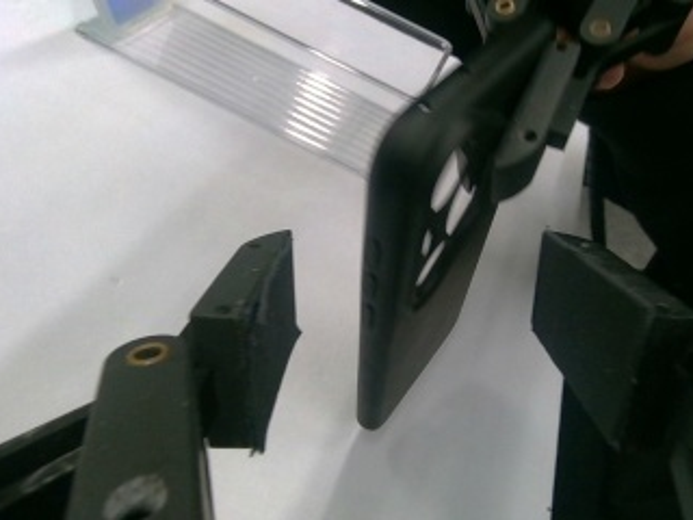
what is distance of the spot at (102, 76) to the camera About 32.7cm.
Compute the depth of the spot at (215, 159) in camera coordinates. About 31.0cm.
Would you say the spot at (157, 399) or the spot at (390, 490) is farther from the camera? The spot at (390, 490).
